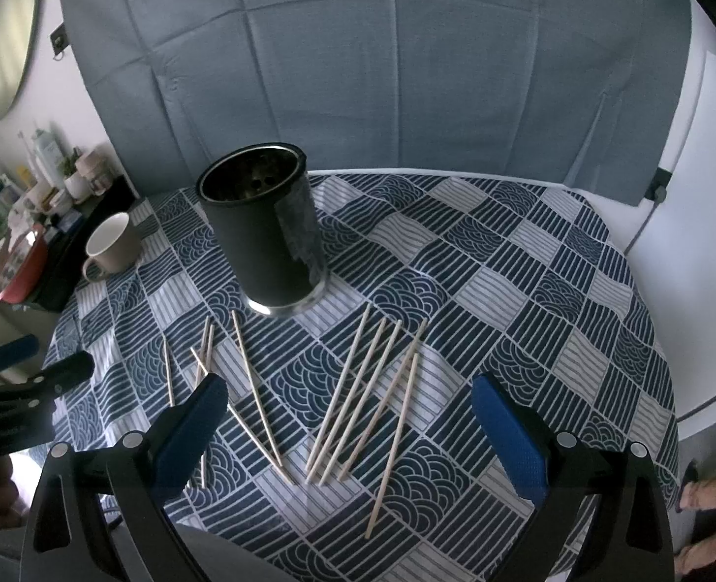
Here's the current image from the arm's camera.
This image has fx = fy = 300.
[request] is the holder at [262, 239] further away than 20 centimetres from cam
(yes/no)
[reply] yes
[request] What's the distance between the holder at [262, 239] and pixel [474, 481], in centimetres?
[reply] The distance is about 30.1 centimetres.
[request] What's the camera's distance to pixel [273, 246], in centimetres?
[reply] I'd say 27.0 centimetres.
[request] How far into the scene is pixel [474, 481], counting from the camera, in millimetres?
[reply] I'd estimate 231 millimetres.
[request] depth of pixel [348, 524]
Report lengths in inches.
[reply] I'd estimate 8.4 inches.
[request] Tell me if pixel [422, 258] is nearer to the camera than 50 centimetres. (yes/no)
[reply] yes
